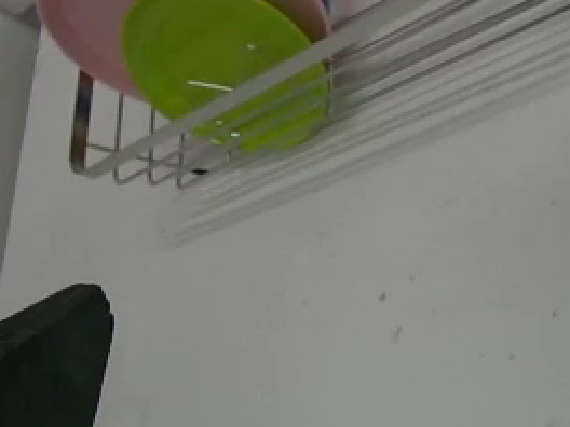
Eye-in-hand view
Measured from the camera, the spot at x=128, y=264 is 76 centimeters away.
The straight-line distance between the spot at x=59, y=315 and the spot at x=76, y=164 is 55 centimeters.
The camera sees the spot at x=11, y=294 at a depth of 90 centimeters.
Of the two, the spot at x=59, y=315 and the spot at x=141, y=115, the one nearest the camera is the spot at x=59, y=315.
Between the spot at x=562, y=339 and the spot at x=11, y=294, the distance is 62 centimeters.
